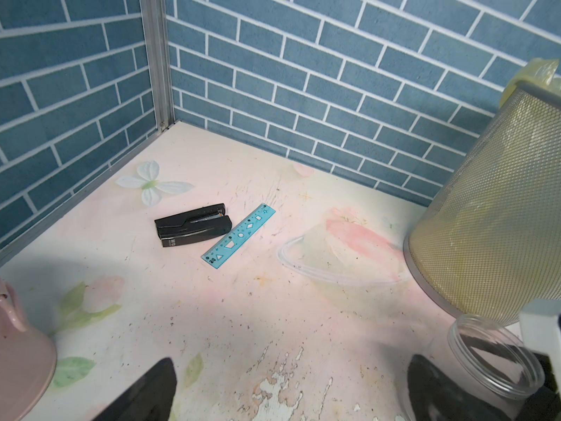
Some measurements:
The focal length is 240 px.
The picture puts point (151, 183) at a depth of 42.1 centimetres.
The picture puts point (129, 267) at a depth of 31.0 centimetres.
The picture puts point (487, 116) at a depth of 48.5 centimetres.
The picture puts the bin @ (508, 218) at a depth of 30.1 centimetres.
